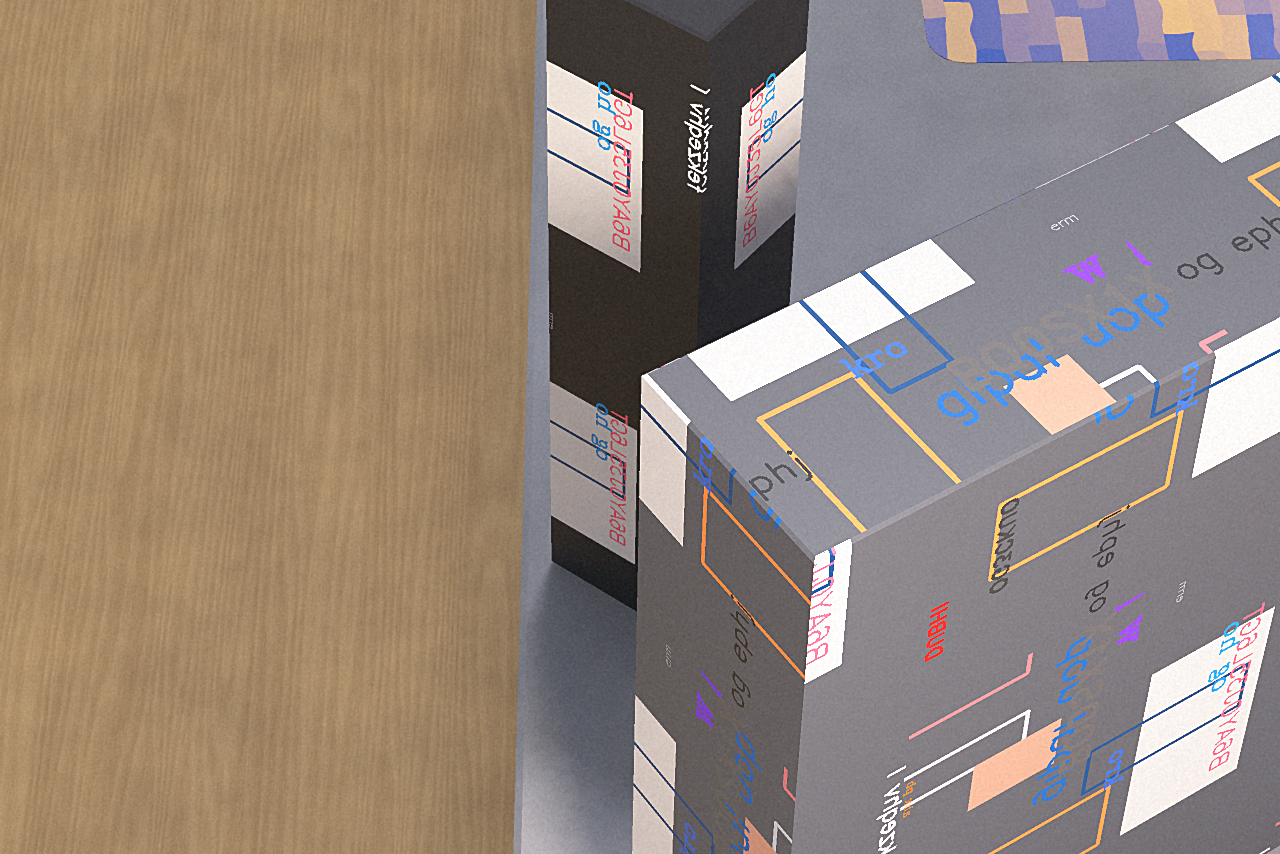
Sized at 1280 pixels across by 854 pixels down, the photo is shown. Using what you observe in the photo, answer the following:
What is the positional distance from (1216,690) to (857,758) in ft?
0.379

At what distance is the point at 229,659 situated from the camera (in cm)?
207.3

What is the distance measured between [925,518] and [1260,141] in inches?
4.96

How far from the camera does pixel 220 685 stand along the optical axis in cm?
205.9

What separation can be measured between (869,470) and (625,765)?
232 millimetres

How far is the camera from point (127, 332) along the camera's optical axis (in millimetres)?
2263

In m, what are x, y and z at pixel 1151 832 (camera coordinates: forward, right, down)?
(0.781, 0.119, 0.095)

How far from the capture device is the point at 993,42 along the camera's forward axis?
3.400 ft

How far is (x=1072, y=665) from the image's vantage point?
2.310 feet

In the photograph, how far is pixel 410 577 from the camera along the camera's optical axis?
2120 millimetres

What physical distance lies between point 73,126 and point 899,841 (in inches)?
70.07

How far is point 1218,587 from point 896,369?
11.2 cm

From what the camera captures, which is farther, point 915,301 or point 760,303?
point 760,303

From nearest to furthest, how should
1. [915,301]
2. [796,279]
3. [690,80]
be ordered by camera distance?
[915,301] → [690,80] → [796,279]

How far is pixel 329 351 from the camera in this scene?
2254 millimetres

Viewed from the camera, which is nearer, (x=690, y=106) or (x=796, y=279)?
(x=690, y=106)

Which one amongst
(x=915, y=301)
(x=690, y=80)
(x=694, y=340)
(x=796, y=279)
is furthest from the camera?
(x=796, y=279)

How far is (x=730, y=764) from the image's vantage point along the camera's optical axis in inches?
27.29

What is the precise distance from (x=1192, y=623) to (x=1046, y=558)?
0.229ft

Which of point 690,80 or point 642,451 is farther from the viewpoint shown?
point 690,80

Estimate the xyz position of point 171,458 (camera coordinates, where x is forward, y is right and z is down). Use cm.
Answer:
(218.6, -30.6, 2.1)

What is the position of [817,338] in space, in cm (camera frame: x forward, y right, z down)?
(65.6, 3.5, -1.7)

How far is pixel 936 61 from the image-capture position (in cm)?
103.0
